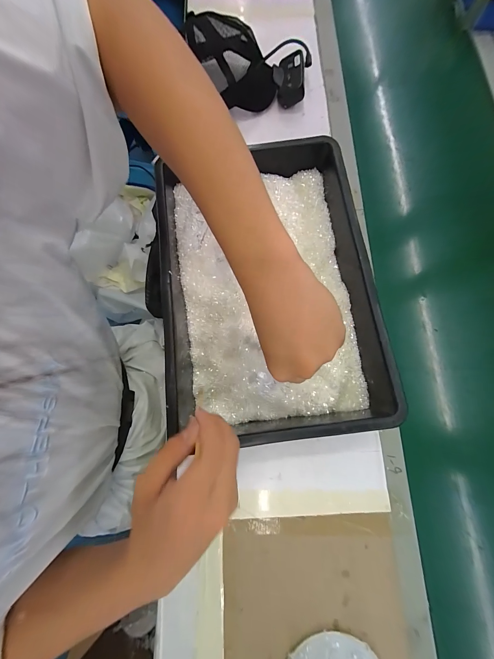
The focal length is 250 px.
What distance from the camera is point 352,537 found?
329 mm

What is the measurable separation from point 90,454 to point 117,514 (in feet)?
0.60

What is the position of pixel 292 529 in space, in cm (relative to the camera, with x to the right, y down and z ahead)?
(6.1, 27.0, 33.5)

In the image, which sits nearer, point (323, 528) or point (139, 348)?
point (323, 528)

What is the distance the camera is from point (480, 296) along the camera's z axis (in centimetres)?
69.1

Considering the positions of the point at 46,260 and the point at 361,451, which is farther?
the point at 361,451

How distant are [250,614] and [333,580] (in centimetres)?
11.4

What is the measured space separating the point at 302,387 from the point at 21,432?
29.5 cm

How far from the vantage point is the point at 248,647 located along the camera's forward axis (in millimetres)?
303

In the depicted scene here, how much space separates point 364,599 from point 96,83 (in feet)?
1.97

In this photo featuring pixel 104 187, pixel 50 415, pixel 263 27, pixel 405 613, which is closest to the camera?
pixel 50 415

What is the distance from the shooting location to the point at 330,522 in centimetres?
33.5

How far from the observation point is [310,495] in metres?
0.34

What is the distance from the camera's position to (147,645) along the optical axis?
0.72 meters

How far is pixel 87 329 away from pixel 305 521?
0.38 meters

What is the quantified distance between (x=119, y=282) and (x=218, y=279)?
707 millimetres

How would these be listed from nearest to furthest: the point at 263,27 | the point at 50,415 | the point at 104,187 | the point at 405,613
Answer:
the point at 50,415 → the point at 104,187 → the point at 405,613 → the point at 263,27

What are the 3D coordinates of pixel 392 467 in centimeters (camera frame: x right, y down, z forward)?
(20.5, 19.5, 34.9)

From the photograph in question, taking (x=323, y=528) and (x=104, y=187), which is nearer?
(x=104, y=187)

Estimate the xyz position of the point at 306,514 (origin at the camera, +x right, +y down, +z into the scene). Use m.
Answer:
(0.081, 0.253, 0.338)

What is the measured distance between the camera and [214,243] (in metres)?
0.38

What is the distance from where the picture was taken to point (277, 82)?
0.48m

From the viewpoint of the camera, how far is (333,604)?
0.31 metres
